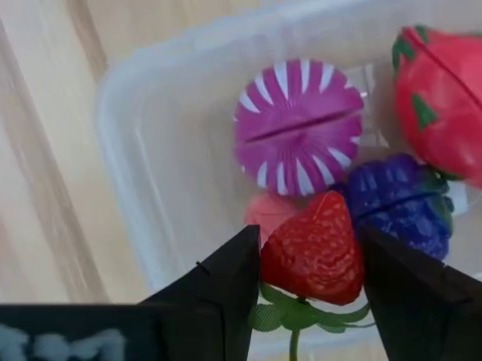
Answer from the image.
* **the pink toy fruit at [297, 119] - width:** 4.8 centimeters
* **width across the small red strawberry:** 2.7 centimeters
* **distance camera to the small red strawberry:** 8.7 centimeters
